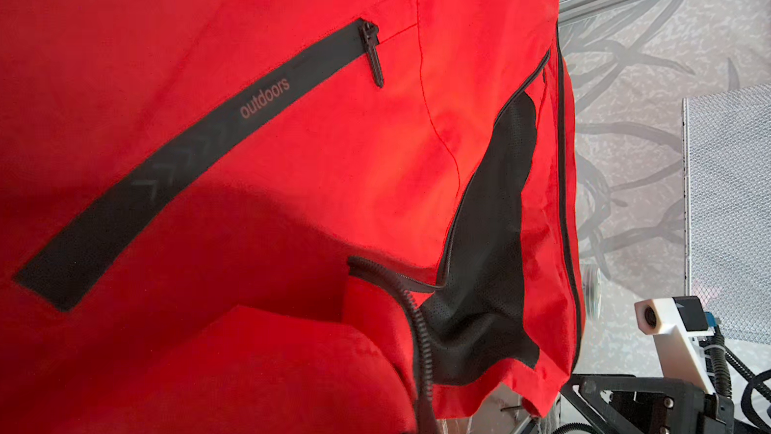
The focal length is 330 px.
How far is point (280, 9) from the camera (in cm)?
12.8
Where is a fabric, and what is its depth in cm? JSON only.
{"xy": [180, 147], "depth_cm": 10.4}
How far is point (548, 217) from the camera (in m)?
0.35
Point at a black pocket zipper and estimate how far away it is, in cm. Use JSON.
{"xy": [63, 271], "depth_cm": 8.6}
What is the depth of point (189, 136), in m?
0.11
